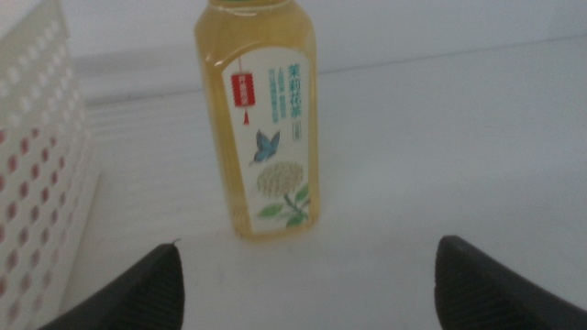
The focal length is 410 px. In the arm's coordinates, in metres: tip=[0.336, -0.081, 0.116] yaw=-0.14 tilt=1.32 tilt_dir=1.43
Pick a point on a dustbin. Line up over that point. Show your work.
Dustbin: pixel (37, 137)
Going straight down, the gripper lands: below the picture
Gap right in the picture ~ -0.152 m
Gap up in the picture ~ 0.129 m
Picture right, in the arm's axes = (cos(yaw), sin(yaw)) = (cos(-0.14), sin(-0.14)) = (0.990, -0.140)
Picture up, in the arm's axes = (-sin(yaw), cos(yaw)) = (0.140, 0.990)
Move = gap right * picture right + gap up * picture up = -0.152 * (0.990, -0.140) + 0.129 * (0.140, 0.990) = (-0.132, 0.149) m
Goal = tip + move = (0.336, -0.081) + (-0.132, 0.149) = (0.204, 0.068) m
Distance to move = sqrt((-0.132)**2 + 0.149**2) = 0.199 m
Lined up to begin with (within 0.02 m)? 0.199 >= 0.02, so no
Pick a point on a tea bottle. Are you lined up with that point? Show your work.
Tea bottle: pixel (266, 128)
Going straight down, the gripper lands: below the picture
Gap right in the picture ~ -0.018 m
Gap up in the picture ~ 0.107 m
Picture right, in the arm's axes = (cos(yaw), sin(yaw)) = (cos(-0.14), sin(-0.14)) = (0.990, -0.140)
Picture up, in the arm's axes = (-sin(yaw), cos(yaw)) = (0.140, 0.990)
Move = gap right * picture right + gap up * picture up = -0.018 * (0.990, -0.140) + 0.107 * (0.140, 0.990) = (-0.003, 0.108) m
Goal = tip + move = (0.336, -0.081) + (-0.003, 0.108) = (0.333, 0.027) m
Distance to move = sqrt((-0.003)**2 + 0.108**2) = 0.108 m
Lined up (within 0.02 m)? 0.108 >= 0.02, so no
